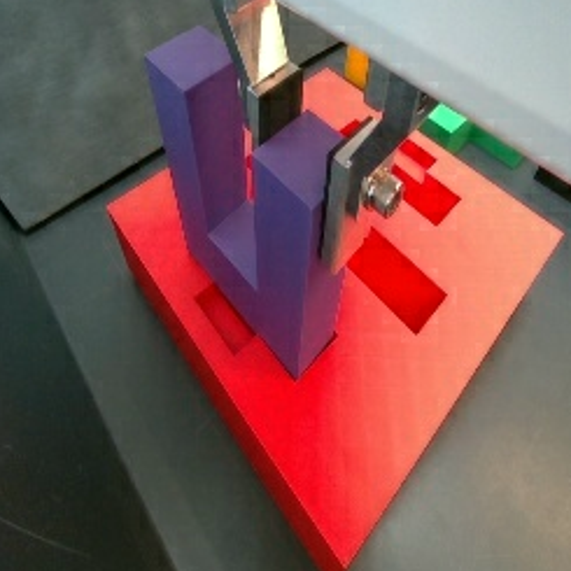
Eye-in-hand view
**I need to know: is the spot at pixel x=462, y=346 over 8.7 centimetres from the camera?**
yes

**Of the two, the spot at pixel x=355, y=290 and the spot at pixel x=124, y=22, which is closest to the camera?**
The spot at pixel x=355, y=290 and the spot at pixel x=124, y=22 differ in depth, and the closer of them is the spot at pixel x=355, y=290.

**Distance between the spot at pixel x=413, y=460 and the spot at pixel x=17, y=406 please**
The real-world distance between the spot at pixel x=413, y=460 and the spot at pixel x=17, y=406 is approximately 19.1 centimetres.

